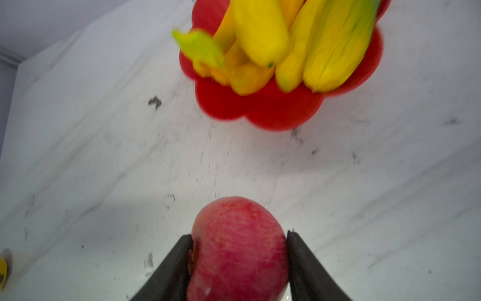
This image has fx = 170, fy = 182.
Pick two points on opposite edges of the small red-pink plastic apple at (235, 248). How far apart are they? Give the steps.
Physical size ≈ 4.7 cm
Edge pixels: (193, 248), (286, 248)
Size in pixels = 286 − 193 = 93 px
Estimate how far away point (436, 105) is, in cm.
18.4
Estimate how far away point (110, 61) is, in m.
0.380
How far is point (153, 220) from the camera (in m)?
0.268
